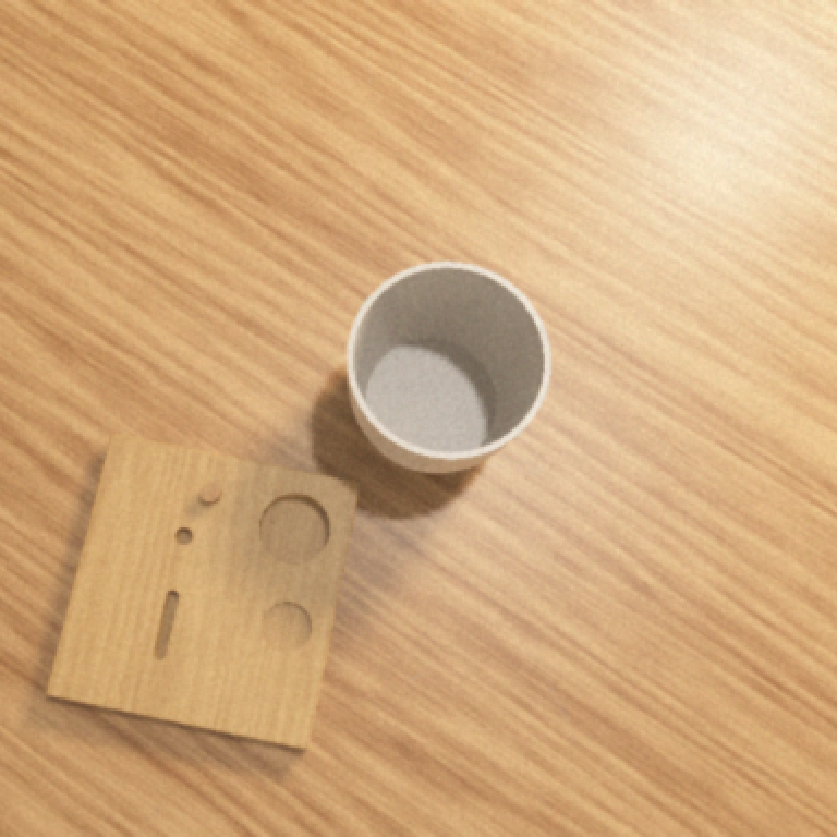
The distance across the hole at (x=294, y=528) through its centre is 2.6 cm.
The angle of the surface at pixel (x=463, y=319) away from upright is 8 degrees.
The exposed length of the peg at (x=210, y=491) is 0.7 cm.
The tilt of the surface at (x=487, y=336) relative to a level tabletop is 81 degrees.
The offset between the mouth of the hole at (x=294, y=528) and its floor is 0.8 cm.
